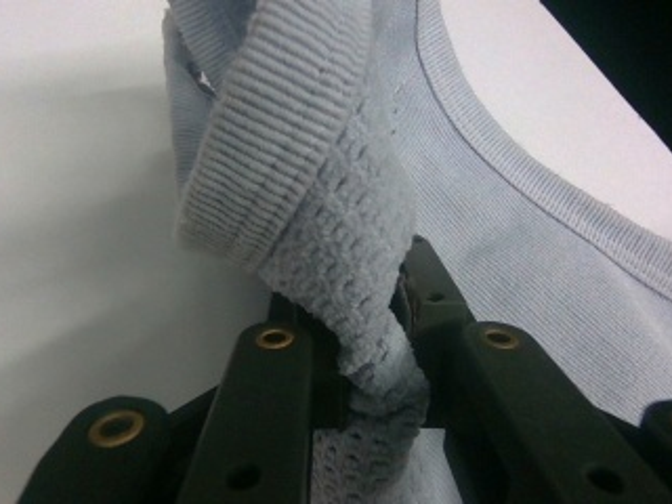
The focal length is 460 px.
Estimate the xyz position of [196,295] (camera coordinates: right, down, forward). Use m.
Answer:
(-0.048, 0.015, 0.155)

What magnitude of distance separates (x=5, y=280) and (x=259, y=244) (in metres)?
0.103

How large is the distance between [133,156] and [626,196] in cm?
30.7

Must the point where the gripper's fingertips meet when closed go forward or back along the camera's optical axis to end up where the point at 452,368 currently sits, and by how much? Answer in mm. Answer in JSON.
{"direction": "back", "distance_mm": 35}

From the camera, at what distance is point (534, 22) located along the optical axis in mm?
366

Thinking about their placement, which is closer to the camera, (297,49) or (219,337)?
(297,49)

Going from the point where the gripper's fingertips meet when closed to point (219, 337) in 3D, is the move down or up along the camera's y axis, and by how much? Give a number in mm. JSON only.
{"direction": "down", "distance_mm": 21}

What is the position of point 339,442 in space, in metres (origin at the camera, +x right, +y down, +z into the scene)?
(0.001, 0.036, 0.086)

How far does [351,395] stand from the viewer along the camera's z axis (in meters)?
0.082

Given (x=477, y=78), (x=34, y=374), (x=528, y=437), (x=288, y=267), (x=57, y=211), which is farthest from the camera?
(x=477, y=78)

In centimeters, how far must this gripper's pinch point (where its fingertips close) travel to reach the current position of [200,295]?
6.7

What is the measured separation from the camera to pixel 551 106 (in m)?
0.319

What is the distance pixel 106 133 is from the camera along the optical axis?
0.544ft

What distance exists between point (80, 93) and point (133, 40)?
0.038 meters

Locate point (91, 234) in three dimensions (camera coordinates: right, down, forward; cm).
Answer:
(-8.1, -0.6, 14.8)

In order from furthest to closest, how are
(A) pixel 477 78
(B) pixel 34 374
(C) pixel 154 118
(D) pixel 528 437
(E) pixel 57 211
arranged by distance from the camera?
1. (A) pixel 477 78
2. (C) pixel 154 118
3. (E) pixel 57 211
4. (B) pixel 34 374
5. (D) pixel 528 437

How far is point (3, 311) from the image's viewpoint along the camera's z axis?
0.127 metres

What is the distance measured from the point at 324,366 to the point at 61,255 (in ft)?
0.353

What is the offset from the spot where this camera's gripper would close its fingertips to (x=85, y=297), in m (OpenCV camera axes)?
(-0.083, 0.006, 0.025)

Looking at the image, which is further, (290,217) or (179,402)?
(179,402)

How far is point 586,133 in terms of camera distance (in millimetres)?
325

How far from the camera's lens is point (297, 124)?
0.066m

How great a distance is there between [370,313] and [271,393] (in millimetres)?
23

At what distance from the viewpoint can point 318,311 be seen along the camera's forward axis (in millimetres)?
79

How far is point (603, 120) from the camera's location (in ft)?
1.129

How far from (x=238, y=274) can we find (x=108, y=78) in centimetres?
9.5

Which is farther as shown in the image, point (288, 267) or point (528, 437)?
point (288, 267)
